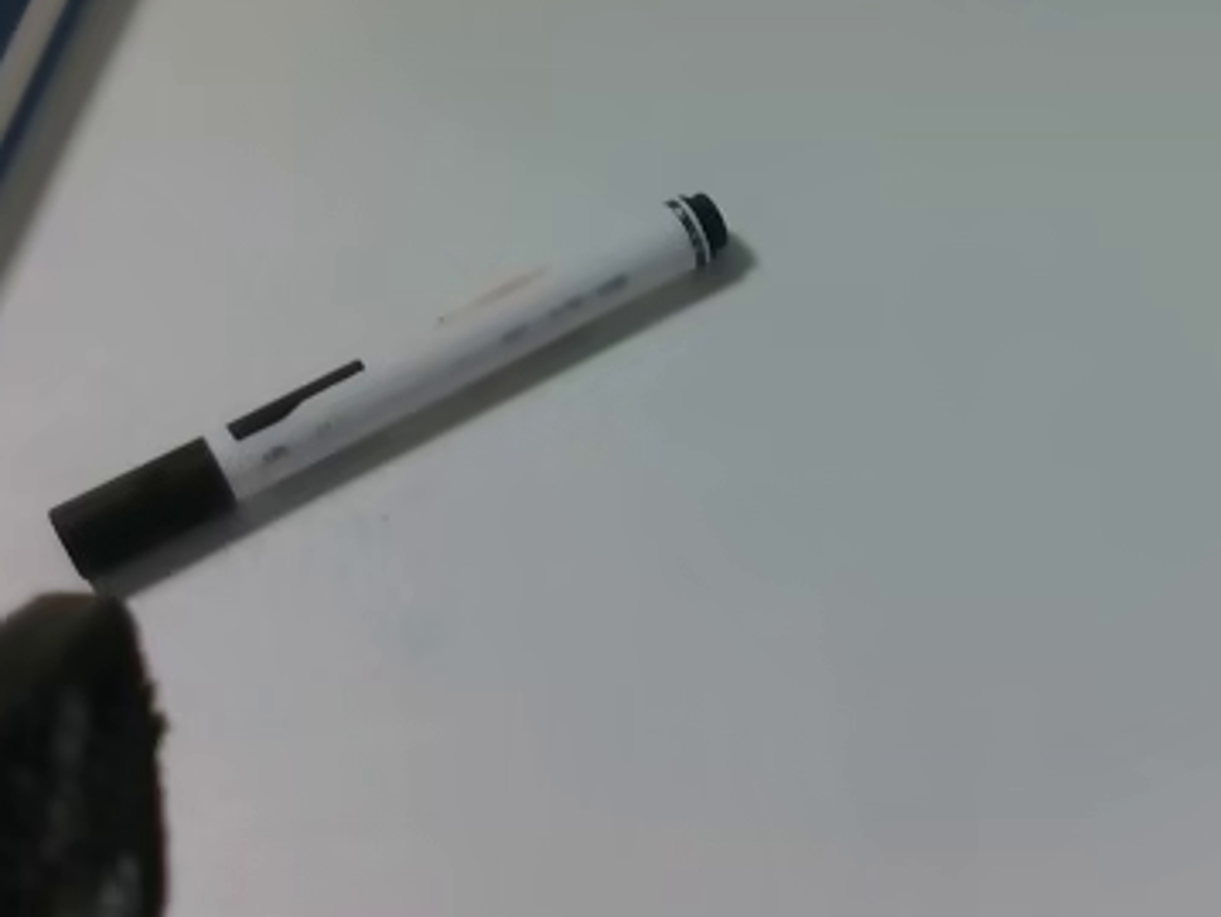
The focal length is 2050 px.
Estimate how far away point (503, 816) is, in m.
0.364
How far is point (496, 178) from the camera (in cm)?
46.0
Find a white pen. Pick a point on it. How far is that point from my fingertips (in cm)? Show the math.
Where the fingertips would meet: at (952, 734), depth ≈ 12.0 cm
White pen: at (202, 482), depth ≈ 39.9 cm
Ahead = object depth − fingertip depth = 39.9 − 12.0 = 27.9 cm
Right of the fingertips ≈ -13.4 cm
Down from the fingertips ≈ 2.3 cm
Straight-line distance = √(ahead² + right² + down²) = √(27.9² + (-13.4)² + 2.3²) = 31.0 cm
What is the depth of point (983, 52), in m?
0.485
